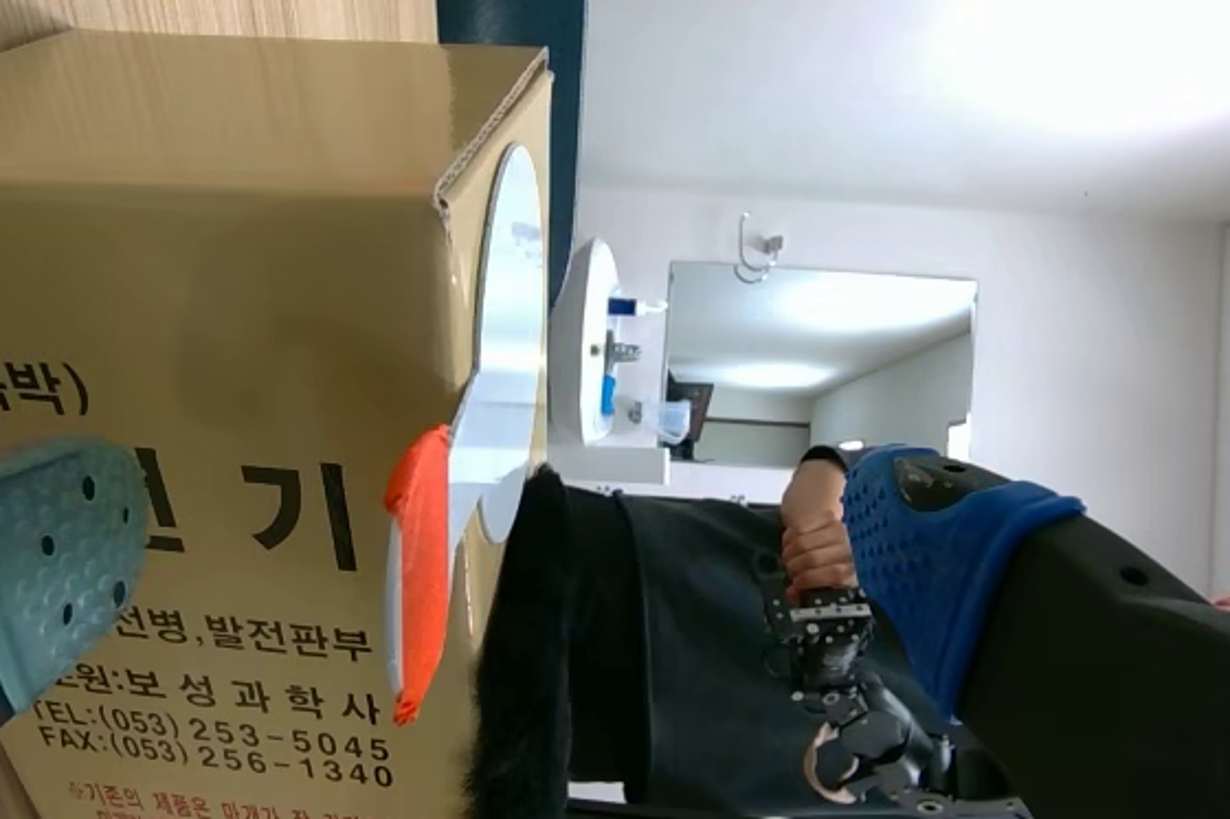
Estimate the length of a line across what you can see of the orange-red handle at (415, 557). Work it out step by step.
True size ≈ 3.1 cm
Edges: (413, 719), (417, 438)
Size in the image = √((417 - 413)² + (719 - 438)²) = 281 px
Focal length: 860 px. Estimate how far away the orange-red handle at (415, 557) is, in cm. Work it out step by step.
Depth = focal length · true size / size in the image = 860 · 3.1 / 281 = 9.5 cm
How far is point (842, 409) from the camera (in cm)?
337.6
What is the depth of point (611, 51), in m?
1.887
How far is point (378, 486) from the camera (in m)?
0.121
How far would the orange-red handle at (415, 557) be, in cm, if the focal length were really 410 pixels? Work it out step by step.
Depth = focal length · true size / size in the image = 410 · 3.1 / 281 = 4.5 cm
